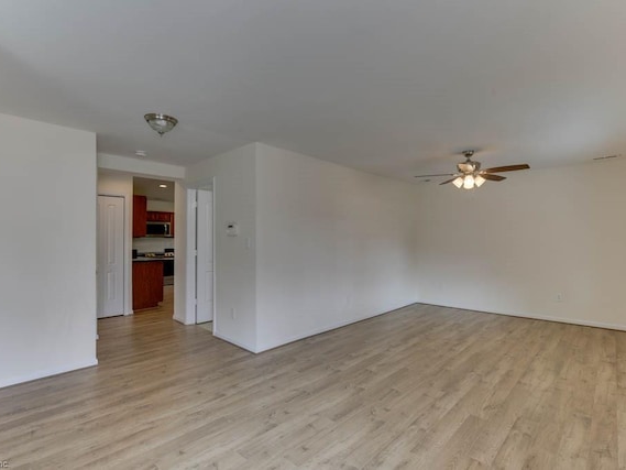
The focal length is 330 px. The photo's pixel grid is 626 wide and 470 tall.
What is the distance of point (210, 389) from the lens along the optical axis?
9.71 feet

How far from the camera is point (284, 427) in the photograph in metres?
2.36

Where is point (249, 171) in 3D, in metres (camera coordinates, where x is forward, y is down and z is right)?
(3.93, -0.76, -0.76)

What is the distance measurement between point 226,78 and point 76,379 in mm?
3089

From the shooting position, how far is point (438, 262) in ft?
21.3

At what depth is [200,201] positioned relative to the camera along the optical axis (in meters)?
5.28

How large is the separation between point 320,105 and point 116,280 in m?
4.87

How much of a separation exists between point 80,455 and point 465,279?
5.95 m

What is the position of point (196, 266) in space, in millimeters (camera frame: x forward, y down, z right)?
(5242, 505, -1846)

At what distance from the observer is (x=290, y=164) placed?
422 centimetres

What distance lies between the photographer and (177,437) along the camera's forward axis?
2.25m

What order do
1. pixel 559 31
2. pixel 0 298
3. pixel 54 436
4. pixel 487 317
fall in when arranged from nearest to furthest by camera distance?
pixel 559 31 < pixel 54 436 < pixel 0 298 < pixel 487 317

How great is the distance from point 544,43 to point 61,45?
2.76 metres

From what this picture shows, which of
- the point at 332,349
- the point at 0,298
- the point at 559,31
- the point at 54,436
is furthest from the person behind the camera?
the point at 332,349

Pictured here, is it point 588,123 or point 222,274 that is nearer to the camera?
point 588,123

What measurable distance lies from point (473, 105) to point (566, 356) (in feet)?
10.1

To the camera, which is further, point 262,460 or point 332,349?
point 332,349

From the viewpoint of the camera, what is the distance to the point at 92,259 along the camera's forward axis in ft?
11.5

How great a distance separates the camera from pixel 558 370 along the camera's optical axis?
3.32m

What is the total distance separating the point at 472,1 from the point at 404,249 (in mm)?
5169

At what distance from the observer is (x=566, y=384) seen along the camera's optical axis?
3001mm

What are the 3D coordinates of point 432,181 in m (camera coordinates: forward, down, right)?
(6.29, -1.04, 2.32)

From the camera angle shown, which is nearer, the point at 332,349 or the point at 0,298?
the point at 0,298
